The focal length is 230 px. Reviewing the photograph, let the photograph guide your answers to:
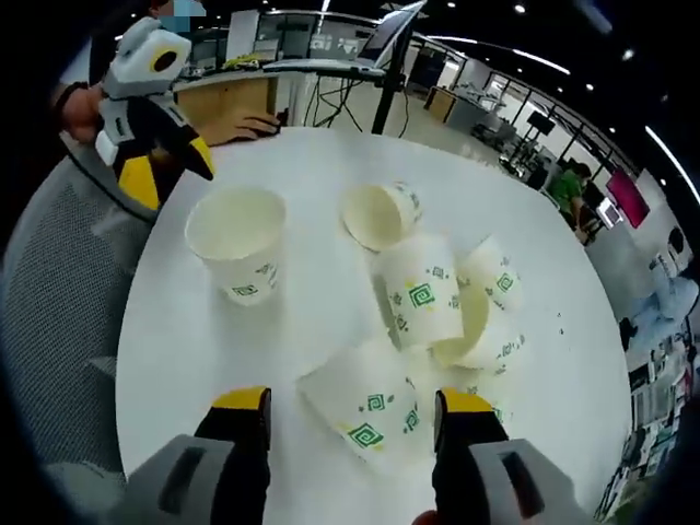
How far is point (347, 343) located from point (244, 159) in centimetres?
32.5

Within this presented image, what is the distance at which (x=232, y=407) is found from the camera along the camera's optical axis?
0.08m

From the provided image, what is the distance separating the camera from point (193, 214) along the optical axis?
0.12 metres

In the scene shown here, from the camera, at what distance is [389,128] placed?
7.946 feet

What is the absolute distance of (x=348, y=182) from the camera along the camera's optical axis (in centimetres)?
32.3

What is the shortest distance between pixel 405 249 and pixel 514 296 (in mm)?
139

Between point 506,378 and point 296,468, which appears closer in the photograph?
point 296,468

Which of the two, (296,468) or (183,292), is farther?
(183,292)

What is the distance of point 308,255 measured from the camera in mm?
235

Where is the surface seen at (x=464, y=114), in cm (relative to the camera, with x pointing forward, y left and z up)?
(317.1, -215.5, 315.8)

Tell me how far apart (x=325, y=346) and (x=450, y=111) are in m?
4.79

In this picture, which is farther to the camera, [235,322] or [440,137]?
[440,137]

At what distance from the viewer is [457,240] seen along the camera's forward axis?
0.31m

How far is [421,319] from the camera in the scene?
0.17m

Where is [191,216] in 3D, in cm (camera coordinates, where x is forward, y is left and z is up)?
(12.4, 10.8, 4.2)

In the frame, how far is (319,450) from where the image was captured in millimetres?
140

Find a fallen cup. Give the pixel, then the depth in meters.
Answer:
[366,407], 0.113 meters

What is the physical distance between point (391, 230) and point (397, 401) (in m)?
0.16
